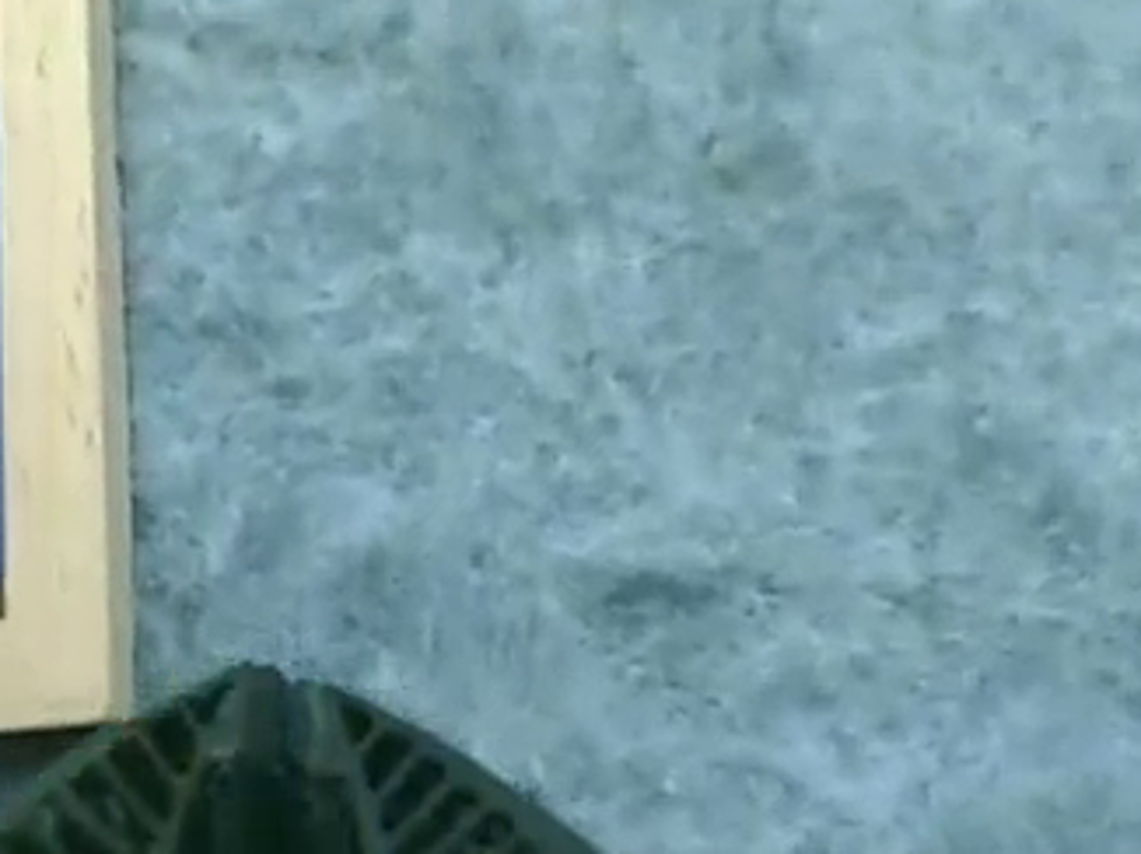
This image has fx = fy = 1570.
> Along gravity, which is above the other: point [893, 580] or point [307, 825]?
point [307, 825]
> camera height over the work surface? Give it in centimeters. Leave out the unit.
14.1
